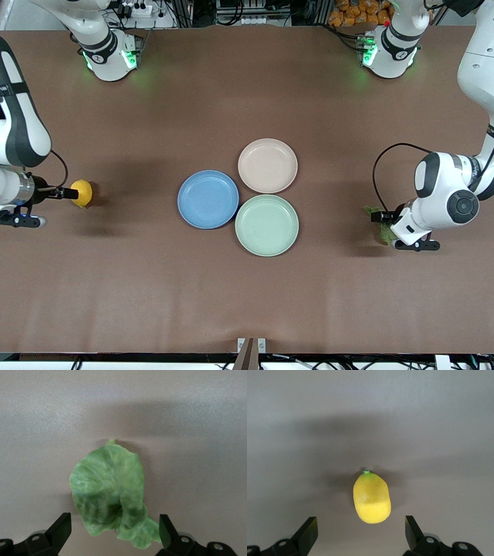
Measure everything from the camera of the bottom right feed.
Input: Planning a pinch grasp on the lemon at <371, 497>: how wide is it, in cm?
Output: 5
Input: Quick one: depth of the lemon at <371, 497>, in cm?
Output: 22
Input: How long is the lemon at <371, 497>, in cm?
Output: 8
